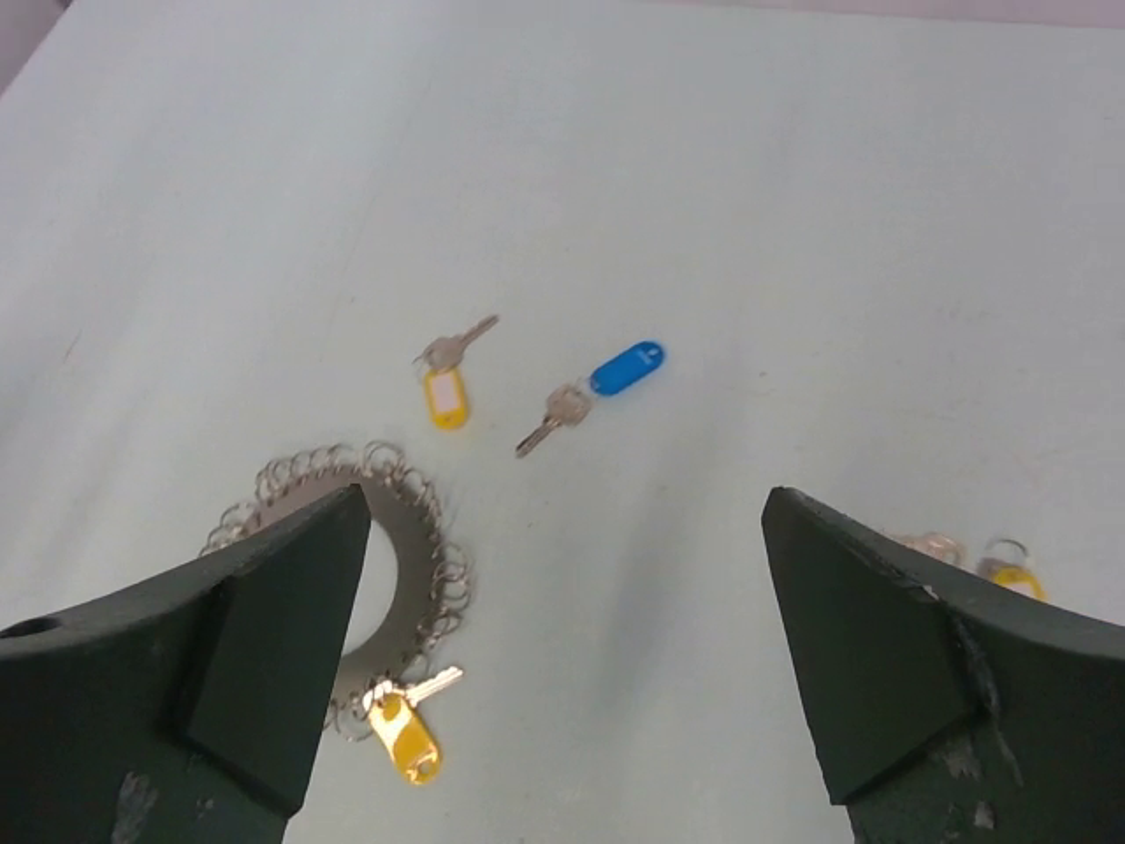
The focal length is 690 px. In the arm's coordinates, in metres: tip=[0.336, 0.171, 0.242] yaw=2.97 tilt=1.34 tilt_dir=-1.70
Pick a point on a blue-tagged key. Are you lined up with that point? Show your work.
Blue-tagged key: pixel (619, 373)
Where the gripper would land, going straight down: (656, 646)
Offset right in the image ~ -0.012 m
Offset up in the image ~ 0.153 m
Image right, in the arm's axes = (cos(yaw), sin(yaw)) = (cos(2.97), sin(2.97)) = (-0.985, 0.171)
Image up, in the arm's axes = (-sin(yaw), cos(yaw)) = (-0.171, -0.985)
Move = offset right * image right + offset up * image up = -0.012 * (-0.985, 0.171) + 0.153 * (-0.171, -0.985) = (-0.014, -0.153) m
New position = tip + move = (0.336, 0.171) + (-0.014, -0.153) = (0.322, 0.018) m
Length of the move = sqrt((-0.014)**2 + (-0.153)**2) = 0.154 m
Lined up (within 0.02 m)? 0.154 >= 0.02, so no
